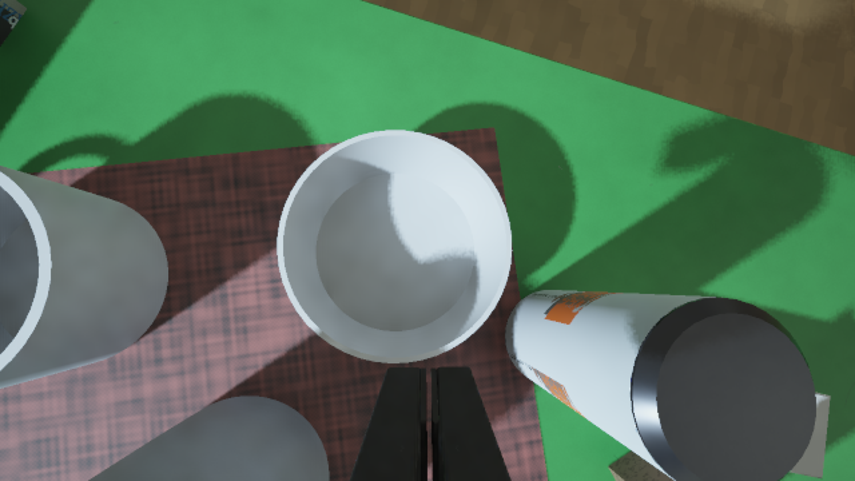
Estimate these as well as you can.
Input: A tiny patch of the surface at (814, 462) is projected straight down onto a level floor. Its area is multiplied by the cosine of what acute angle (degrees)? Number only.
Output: 0
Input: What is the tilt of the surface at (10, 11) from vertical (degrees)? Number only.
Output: 0
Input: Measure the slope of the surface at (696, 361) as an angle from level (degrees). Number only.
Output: 0
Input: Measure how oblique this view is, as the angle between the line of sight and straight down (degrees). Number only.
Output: 8
